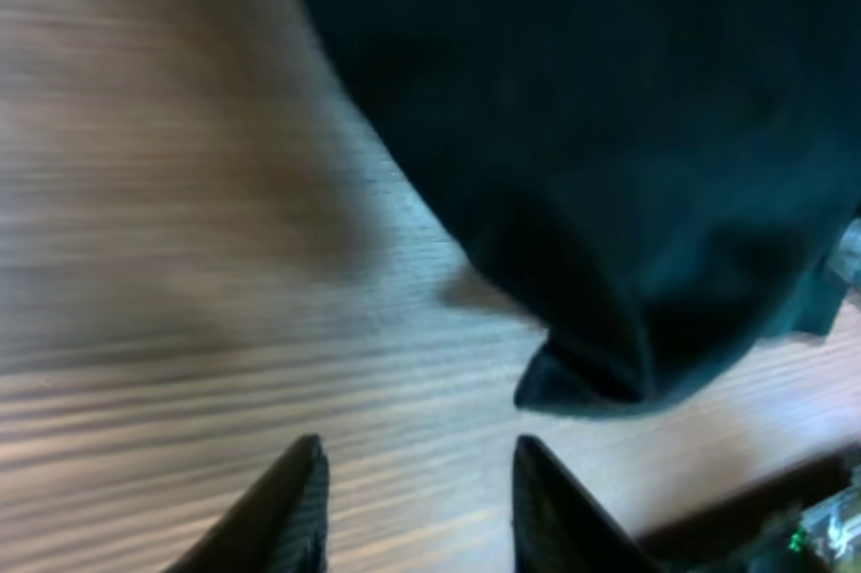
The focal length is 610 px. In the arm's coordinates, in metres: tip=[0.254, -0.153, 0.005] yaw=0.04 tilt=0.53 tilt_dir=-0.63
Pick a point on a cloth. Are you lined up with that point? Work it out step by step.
Cloth: pixel (662, 85)
Going straight down, the gripper lands at: (369, 361)
Offset right in the picture ≈ 0.050 m
Offset up in the picture ≈ 0.044 m
Picture right, in the arm's axes = (cos(yaw), sin(yaw)) = (cos(0.04), sin(0.04)) = (0.999, 0.040)
Picture up, in the arm's axes = (-sin(yaw), cos(yaw)) = (-0.040, 0.999)
Move = offset right * picture right + offset up * picture up = 0.050 * (0.999, 0.040) + 0.044 * (-0.040, 0.999) = (0.048, 0.046) m
New position = tip + move = (0.254, -0.153) + (0.048, 0.046) = (0.302, -0.107) m
Length of the move = sqrt(0.048^2 + 0.046^2) = 0.066 m
Lined up (within 0.02 m)? 0.066 >= 0.02, so no
